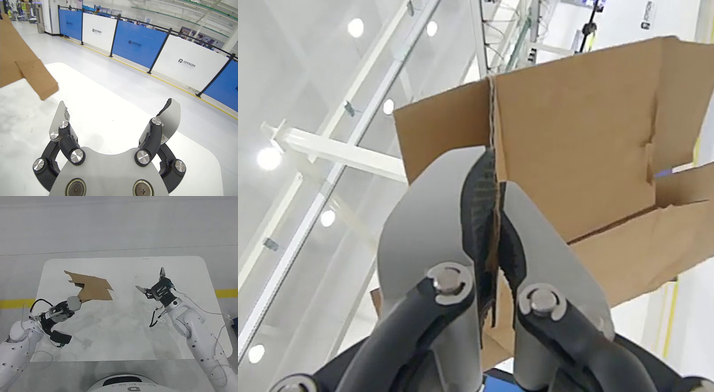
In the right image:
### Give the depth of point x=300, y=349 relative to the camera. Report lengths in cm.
489 centimetres

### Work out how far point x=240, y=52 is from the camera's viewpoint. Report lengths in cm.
380 centimetres

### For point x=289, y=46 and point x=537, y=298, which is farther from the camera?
point x=289, y=46

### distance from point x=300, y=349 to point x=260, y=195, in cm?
186 centimetres

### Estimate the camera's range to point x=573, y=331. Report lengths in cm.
8 centimetres

